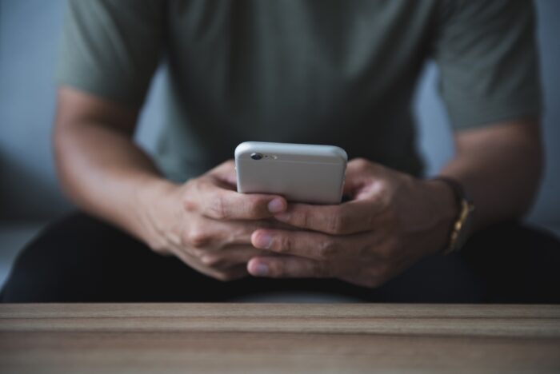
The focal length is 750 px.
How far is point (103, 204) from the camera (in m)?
0.595
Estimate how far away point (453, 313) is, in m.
0.451
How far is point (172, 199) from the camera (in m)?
0.537
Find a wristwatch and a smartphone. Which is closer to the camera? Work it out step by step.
Wristwatch: at (462, 218), depth ~ 56.7 cm
Smartphone: at (292, 171), depth ~ 45.6 cm
Depths: 45.6 < 56.7
Closer to the camera: smartphone
